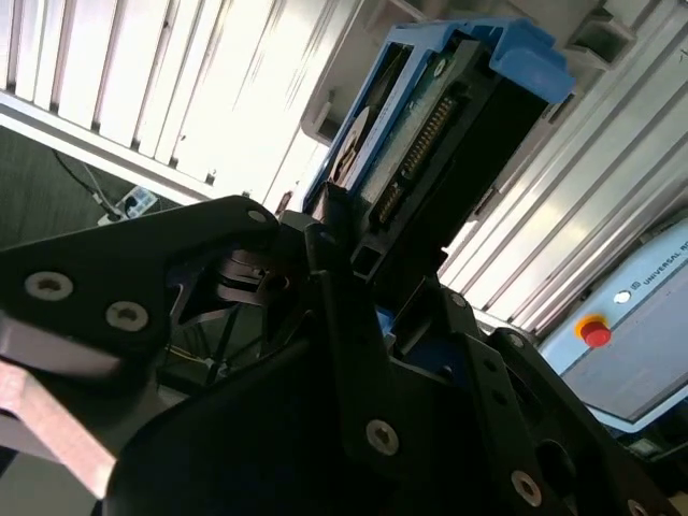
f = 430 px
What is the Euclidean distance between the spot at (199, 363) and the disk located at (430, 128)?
Approx. 164.4cm
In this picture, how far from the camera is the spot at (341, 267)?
Approx. 10.6cm
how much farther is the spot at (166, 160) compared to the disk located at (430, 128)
Approx. 32.1cm
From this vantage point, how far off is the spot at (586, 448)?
Approx. 9.2cm
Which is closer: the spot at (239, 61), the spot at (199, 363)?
The spot at (239, 61)
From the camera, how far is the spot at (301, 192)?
Approx. 45.5cm
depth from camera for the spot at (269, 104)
Approx. 40.7cm
